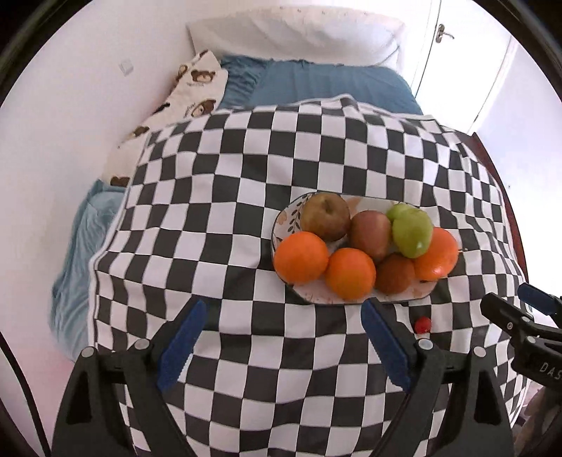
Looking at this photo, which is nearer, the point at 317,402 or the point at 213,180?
the point at 317,402

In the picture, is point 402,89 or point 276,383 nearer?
point 276,383

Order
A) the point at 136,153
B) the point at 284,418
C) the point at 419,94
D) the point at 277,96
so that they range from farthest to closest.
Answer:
the point at 419,94
the point at 277,96
the point at 136,153
the point at 284,418

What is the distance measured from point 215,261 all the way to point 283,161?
0.564 ft

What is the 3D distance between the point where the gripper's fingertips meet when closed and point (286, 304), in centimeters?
12.9

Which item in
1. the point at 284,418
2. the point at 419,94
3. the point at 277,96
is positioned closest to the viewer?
the point at 284,418

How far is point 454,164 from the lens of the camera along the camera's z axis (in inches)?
12.06

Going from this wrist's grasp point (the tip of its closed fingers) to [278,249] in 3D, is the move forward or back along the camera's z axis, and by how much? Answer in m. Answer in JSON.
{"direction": "forward", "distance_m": 0.108}

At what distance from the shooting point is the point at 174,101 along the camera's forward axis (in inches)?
34.58

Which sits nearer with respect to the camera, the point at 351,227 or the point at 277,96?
the point at 351,227

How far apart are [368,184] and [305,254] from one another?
0.17 metres

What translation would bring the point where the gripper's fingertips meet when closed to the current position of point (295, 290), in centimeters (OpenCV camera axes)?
(1.6, 2.8, 12.1)

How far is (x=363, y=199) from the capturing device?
0.31 metres

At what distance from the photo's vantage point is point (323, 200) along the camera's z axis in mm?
256

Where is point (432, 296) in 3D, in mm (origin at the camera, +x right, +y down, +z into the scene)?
(231, 90, 262)

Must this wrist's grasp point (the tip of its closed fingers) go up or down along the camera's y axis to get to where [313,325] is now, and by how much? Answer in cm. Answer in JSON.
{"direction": "down", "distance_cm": 7.0}

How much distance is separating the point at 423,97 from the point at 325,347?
6.786 feet

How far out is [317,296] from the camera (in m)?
0.25

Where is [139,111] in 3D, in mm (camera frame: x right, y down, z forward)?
(-753, -665, 799)

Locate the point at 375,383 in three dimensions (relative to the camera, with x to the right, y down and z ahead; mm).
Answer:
(117, 182, 205)

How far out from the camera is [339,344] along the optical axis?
0.23 metres

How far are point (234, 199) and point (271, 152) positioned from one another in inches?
3.62

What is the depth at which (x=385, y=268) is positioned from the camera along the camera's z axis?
24.8cm

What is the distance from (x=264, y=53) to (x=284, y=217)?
4.882 feet

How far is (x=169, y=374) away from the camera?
0.204ft

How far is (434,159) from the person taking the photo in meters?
0.30

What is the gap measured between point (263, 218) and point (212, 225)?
0.07 meters
